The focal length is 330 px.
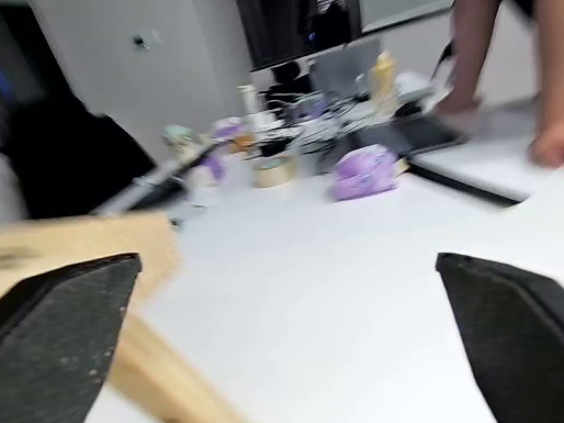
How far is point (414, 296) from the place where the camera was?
363mm

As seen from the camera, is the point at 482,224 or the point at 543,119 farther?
the point at 543,119

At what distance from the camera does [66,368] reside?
66mm

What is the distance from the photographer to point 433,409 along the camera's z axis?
0.24 m

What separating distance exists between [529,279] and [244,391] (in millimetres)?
303

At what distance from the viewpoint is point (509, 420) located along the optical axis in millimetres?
62

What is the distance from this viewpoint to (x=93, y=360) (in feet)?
0.25

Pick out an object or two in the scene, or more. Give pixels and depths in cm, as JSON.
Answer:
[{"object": "stool", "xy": [191, 394], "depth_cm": 15.6}]

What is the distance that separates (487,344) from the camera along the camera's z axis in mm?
71

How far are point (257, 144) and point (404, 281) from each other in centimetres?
96.9

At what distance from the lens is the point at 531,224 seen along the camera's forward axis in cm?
42.7

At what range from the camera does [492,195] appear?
0.52 metres

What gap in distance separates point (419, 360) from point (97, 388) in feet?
0.94

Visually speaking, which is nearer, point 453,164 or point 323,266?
point 323,266

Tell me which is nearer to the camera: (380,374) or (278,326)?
(380,374)

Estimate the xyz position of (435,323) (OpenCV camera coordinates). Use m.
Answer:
(0.155, 0.113, 0.321)

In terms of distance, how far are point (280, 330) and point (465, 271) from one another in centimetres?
31.8

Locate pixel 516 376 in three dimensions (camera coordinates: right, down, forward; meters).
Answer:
(0.046, 0.032, 0.061)
